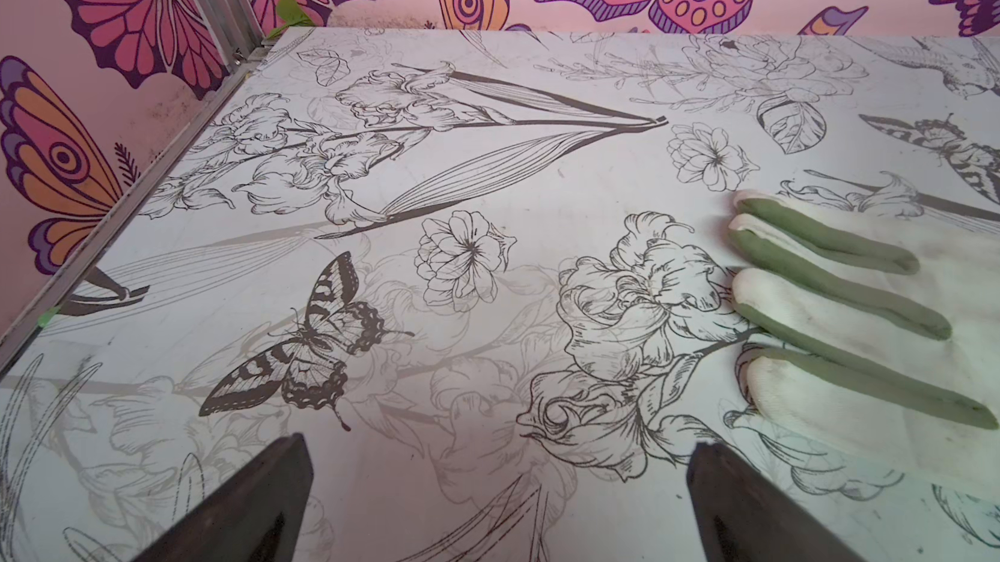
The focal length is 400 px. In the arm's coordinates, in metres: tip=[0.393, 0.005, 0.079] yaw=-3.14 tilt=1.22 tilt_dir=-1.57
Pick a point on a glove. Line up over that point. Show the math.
Glove: pixel (943, 325)
Spot straight below the gripper: (505, 523)
Gap right in the picture ≈ 0.193 m
Gap up in the picture ≈ 0.066 m
Picture right, in the arm's axes = (cos(yaw), sin(yaw)) = (cos(-3.14), sin(-3.14)) = (-1.000, -0.002)
Picture up, in the arm's axes = (-sin(yaw), cos(yaw)) = (0.002, -1.000)
Move = gap right × picture right + gap up × picture up = 0.193 × (-1.000, -0.002) + 0.066 × (0.002, -1.000) = (-0.193, -0.066) m
New position = tip + move = (0.393, 0.005) + (-0.193, -0.066) = (0.200, -0.061) m
Distance to move = √((-0.193)² + (-0.066)²) = 0.204 m
Lined up before the move (within 0.02 m)? 0.204 ≥ 0.02, so no
